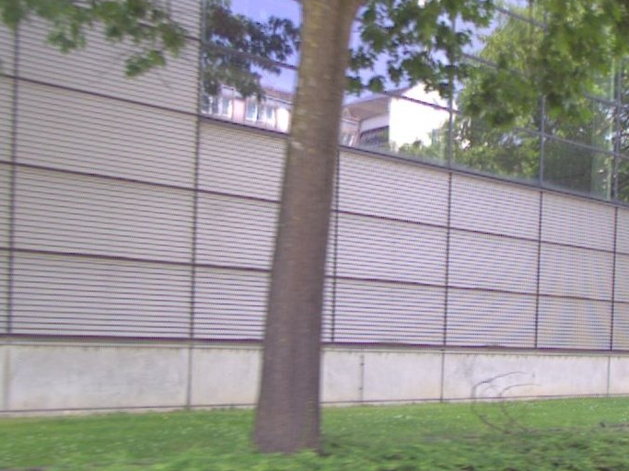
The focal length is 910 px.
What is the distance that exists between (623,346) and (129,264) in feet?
40.8

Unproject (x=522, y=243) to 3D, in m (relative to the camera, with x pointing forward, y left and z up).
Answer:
(18.80, -4.33, -0.17)

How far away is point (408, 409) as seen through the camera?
14487 millimetres

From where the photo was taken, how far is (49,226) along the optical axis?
42.0ft

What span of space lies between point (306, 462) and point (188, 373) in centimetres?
779

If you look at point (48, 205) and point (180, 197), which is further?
point (180, 197)

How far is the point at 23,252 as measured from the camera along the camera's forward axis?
12.6 metres

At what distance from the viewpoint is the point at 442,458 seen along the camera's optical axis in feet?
22.9

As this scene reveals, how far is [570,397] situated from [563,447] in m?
10.8

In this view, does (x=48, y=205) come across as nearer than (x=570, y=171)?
Yes

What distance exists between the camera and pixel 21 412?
40.6 feet

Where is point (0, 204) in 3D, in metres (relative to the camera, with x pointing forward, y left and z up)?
(12.44, 4.11, 0.36)

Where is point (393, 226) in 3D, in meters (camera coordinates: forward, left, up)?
(16.60, -1.45, 0.14)

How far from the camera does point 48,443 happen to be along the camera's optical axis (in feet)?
31.5

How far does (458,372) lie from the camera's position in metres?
17.5

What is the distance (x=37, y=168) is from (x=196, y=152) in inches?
97.2

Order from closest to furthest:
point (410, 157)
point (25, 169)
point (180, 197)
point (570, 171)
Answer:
point (25, 169), point (180, 197), point (410, 157), point (570, 171)

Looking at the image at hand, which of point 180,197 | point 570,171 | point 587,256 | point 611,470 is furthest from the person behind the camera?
point 570,171

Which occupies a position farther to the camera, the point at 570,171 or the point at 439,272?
the point at 570,171

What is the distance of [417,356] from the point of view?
16873 millimetres

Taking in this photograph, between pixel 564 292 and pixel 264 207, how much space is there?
795 centimetres

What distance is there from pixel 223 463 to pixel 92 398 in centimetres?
738

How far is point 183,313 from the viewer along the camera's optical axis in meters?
14.0
